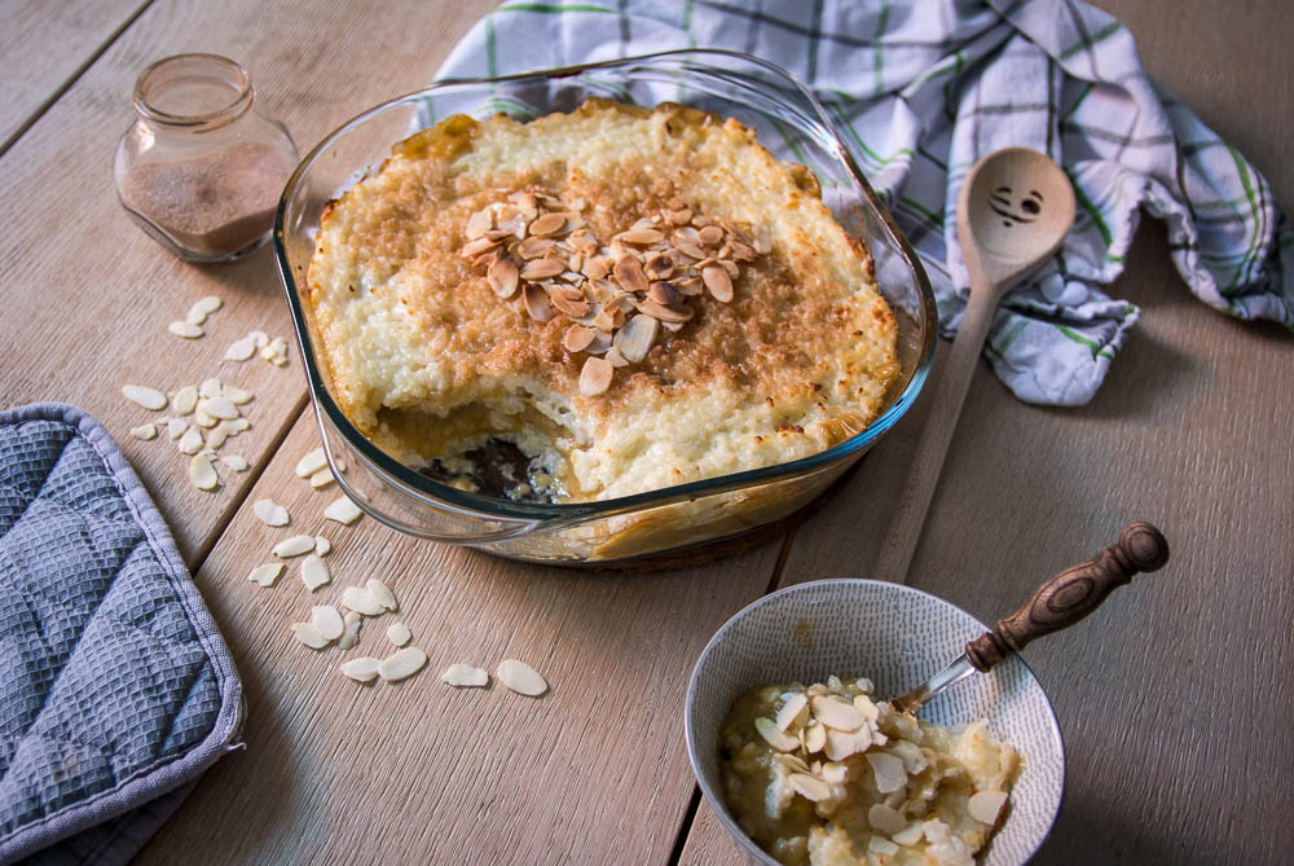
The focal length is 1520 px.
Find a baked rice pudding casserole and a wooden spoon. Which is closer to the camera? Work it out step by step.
Baked rice pudding casserole: at (598, 307), depth ≈ 57.1 cm
Wooden spoon: at (997, 264), depth ≈ 62.9 cm
Compare the depths: 57.1 < 62.9
Closer: baked rice pudding casserole
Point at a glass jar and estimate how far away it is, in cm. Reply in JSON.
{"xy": [201, 158], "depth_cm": 62.0}
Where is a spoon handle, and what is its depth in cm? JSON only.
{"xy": [936, 436], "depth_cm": 59.1}
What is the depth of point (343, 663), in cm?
53.5
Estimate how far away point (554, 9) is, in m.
0.69
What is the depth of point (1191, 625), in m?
0.56
